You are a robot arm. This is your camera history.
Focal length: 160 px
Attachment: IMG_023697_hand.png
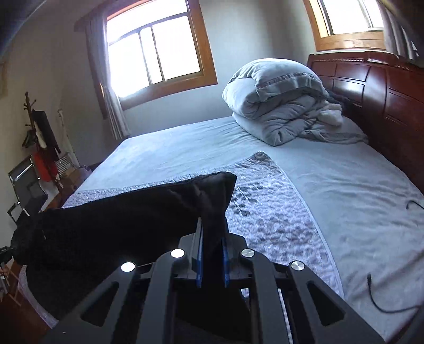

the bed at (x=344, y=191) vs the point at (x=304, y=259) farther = the bed at (x=344, y=191)
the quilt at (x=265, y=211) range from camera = 0.453 meters
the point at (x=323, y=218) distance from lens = 0.367 meters
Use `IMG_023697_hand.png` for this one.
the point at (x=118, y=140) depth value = 2.227 meters
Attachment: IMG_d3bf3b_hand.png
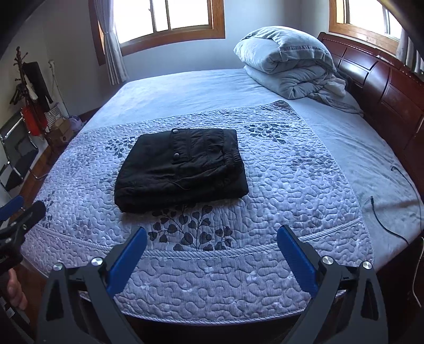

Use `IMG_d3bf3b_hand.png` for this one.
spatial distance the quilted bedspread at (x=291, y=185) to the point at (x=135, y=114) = 0.895 meters
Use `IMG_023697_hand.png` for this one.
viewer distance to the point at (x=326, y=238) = 0.313 meters
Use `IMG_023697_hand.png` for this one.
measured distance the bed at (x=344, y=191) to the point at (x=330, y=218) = 0.156 meters
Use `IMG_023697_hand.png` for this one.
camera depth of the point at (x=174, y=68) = 1.821 meters
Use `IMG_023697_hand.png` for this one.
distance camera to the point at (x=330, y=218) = 0.359 meters
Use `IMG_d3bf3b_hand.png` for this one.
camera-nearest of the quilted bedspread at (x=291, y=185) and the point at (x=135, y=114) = the quilted bedspread at (x=291, y=185)
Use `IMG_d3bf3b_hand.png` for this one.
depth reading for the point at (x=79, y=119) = 2.002 meters
